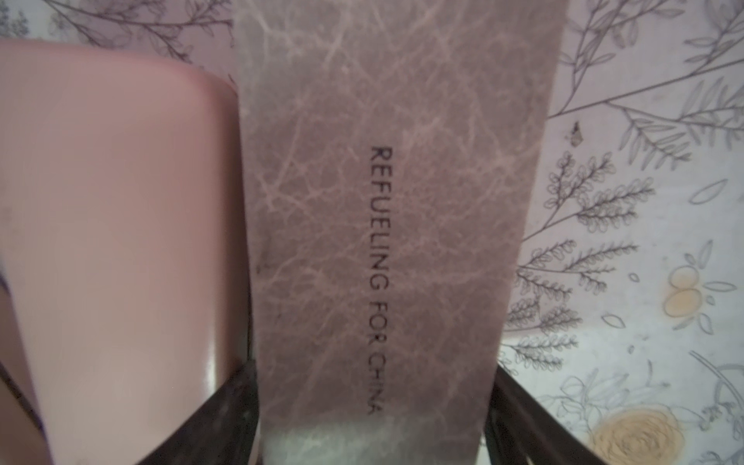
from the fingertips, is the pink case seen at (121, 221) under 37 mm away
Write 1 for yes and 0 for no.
0
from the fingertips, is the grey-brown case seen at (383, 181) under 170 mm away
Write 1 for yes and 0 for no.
1
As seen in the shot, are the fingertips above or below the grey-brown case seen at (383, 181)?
below
